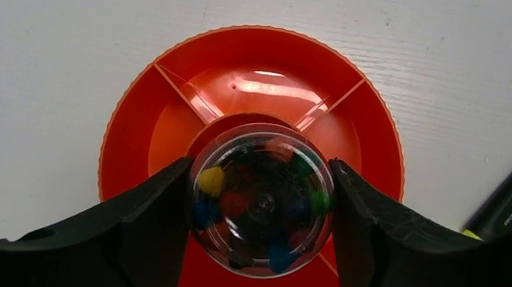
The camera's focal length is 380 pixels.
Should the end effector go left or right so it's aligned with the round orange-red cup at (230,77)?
Left.
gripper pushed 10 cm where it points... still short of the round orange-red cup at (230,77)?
No.
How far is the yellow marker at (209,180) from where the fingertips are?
35 mm.
